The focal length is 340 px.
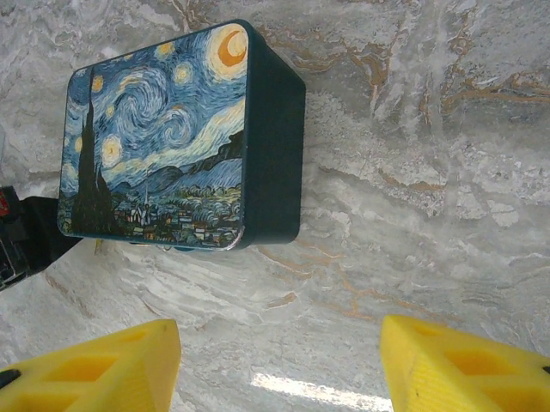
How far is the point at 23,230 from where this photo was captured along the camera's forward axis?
25.5 cm

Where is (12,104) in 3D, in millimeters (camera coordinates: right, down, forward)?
(-367, -143, 463)

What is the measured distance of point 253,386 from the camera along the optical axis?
248 mm

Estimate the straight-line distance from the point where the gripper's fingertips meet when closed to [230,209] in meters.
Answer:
0.095

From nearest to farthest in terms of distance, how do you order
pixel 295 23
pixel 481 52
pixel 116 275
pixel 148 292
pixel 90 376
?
pixel 90 376 → pixel 481 52 → pixel 295 23 → pixel 148 292 → pixel 116 275

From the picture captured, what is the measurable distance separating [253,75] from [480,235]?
0.504 ft

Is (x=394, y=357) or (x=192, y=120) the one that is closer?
(x=394, y=357)

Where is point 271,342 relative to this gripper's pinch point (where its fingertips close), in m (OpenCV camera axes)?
(-0.005, 0.064, 0.151)

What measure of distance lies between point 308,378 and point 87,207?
0.197 meters

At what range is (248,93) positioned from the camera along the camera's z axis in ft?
0.586

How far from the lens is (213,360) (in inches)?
10.55

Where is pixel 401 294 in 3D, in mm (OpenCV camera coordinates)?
(77, 54, 204)

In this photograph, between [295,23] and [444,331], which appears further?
[295,23]

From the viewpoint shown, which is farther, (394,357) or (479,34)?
(479,34)

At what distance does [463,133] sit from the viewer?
19.4 cm

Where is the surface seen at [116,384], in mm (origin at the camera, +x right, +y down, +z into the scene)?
(-29, 33, 61)

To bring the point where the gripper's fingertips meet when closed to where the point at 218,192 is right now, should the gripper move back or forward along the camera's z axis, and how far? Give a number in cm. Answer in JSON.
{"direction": "forward", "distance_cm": 9.0}

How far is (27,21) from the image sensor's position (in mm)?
459

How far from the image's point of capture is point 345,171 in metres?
0.227

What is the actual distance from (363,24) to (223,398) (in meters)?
0.296

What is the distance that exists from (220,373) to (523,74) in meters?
0.285

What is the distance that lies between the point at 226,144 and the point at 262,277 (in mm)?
113

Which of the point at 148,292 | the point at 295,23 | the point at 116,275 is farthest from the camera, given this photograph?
the point at 116,275

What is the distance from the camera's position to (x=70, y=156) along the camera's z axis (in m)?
0.254

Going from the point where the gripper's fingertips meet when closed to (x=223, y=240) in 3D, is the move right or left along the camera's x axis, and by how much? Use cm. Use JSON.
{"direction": "left", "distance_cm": 2.9}

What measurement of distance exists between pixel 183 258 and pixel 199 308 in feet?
0.147

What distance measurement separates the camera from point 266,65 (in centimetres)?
19.1
